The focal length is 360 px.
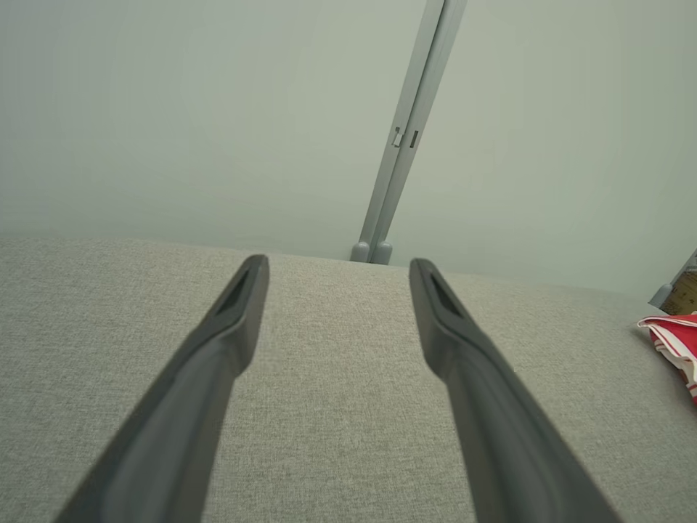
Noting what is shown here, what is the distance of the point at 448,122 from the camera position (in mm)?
660

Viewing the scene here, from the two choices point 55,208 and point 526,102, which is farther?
point 526,102

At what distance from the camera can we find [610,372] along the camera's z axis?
1.228ft

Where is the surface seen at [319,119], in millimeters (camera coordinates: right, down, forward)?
(-48, -234, 583)

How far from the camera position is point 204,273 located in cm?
34.6

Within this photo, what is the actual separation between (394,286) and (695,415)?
1.069 feet

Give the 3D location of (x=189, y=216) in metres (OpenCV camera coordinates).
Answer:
(-0.274, -0.080, 0.596)

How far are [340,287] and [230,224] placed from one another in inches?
13.07

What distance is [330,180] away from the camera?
64.9 cm

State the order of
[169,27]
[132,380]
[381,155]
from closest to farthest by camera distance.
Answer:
[132,380] < [169,27] < [381,155]

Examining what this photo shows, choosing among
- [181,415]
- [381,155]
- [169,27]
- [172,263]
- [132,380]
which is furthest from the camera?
[381,155]

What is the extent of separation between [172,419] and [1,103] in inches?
23.94

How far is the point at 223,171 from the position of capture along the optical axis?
22.69 inches

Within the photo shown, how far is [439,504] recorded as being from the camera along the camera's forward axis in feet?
0.680

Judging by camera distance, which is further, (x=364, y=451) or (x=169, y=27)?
(x=169, y=27)

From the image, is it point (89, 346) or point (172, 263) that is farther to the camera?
point (172, 263)

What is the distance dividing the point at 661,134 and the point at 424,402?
908mm

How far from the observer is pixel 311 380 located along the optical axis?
0.263 meters

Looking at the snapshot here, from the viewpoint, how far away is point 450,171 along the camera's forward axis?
2.359 feet

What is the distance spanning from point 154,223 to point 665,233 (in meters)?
1.227

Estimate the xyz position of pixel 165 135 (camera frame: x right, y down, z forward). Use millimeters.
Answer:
(-274, -191, 519)

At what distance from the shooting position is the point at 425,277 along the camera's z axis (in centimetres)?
10.1

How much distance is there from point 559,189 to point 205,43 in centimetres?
75.9
